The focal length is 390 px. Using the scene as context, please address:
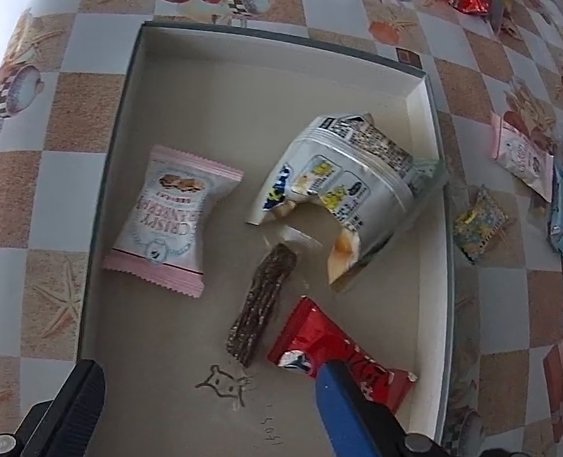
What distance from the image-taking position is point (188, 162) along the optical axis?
0.716ft

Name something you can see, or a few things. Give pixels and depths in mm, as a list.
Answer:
- brown bar (263, 304): 205 mm
- red packet (316, 335): 208 mm
- pink-and-white cranberry packet (172, 216): 199 mm
- torn white snack bag (345, 191): 187 mm
- shallow cream tray (118, 166): 206 mm

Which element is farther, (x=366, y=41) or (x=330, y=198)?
(x=366, y=41)

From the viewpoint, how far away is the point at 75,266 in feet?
0.654

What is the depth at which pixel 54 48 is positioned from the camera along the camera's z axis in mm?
232

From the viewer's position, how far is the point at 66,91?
0.226m

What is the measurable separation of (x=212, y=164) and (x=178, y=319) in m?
0.092

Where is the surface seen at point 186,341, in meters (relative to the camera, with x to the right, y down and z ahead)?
(-0.052, 0.063, 0.204)

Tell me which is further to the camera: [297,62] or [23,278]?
[297,62]

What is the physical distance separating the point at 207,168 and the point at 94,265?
85 millimetres

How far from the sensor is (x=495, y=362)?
10.06 inches

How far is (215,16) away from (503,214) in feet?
0.920

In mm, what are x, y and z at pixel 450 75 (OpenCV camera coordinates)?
(164, -144, 322)

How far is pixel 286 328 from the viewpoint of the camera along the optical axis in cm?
20.9

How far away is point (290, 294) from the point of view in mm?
222

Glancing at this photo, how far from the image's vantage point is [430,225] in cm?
24.7

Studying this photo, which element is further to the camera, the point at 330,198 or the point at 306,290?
the point at 306,290

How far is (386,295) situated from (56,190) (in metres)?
0.218
